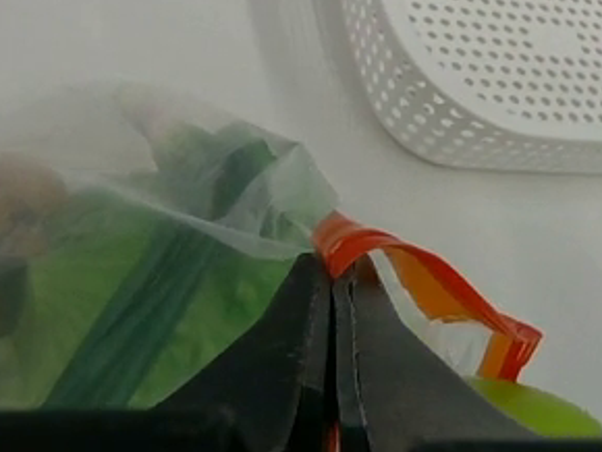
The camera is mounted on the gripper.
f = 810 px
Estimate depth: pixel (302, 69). 442 millimeters
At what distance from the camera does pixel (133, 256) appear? 333 millimeters
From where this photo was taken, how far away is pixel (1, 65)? 382 millimeters
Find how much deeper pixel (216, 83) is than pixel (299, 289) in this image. 297 millimeters
